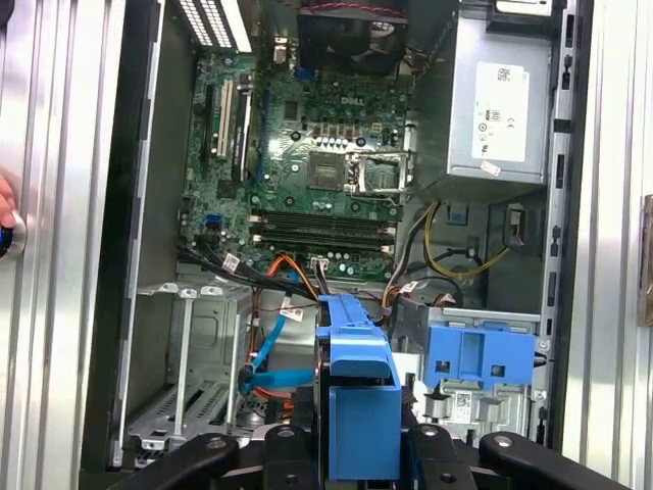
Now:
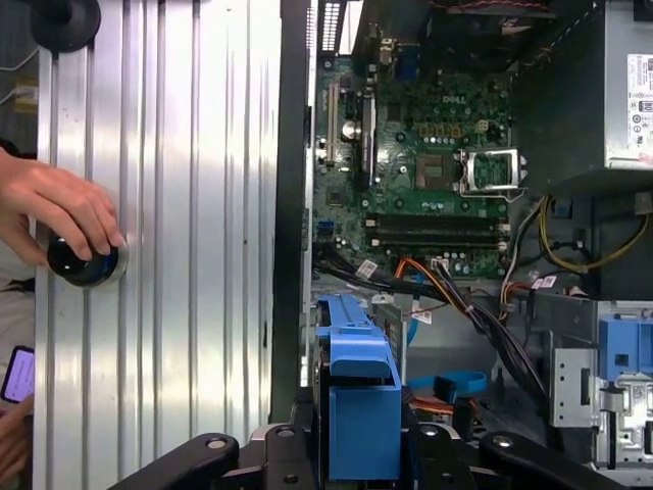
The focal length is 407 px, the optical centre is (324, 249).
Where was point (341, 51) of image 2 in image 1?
[240, 48]
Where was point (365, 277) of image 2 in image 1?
[231, 270]
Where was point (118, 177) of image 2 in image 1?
[23, 159]
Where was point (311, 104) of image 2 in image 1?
[151, 97]
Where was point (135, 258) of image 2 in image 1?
[33, 240]
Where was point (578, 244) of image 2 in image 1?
[469, 252]
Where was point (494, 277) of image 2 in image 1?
[382, 280]
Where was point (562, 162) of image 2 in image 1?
[430, 168]
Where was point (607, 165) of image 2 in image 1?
[450, 172]
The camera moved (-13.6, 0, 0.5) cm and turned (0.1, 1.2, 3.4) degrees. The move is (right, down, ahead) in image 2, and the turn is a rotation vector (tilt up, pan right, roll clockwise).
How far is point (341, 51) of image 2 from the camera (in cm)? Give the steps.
Match in image 1: (240, 48)
Lens distortion: small
Without the rotation = (240, 48) rotated by (-0.1, -1.2, -3.4) degrees = (219, 54)
Parallax in x = 219 - 341 = -122 px
Pixels from centre = 219 - 324 = -105 px
Depth = (focal length * move right - pixels from centre * move ahead) / parallax = (407 * (-13.6) - (-105) * 0.5) / (-122) = (-5535.2 - (-52.5)) / (-122) = -5482.7 / (-122) = 44.9 cm
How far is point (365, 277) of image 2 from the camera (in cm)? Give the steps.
Match in image 1: (231, 270)
Lens distortion: small
Without the rotation = (231, 270) rotated by (-0.1, -1.2, -3.4) degrees = (223, 277)
Parallax in x = 223 - 365 = -142 px
Pixels from centre = 223 - 324 = -101 px
Depth = (focal length * move right - pixels from centre * move ahead) / parallax = (407 * (-13.6) - (-101) * 0.5) / (-142) = (-5535.2 - (-50.5)) / (-142) = -5484.7 / (-142) = 38.6 cm
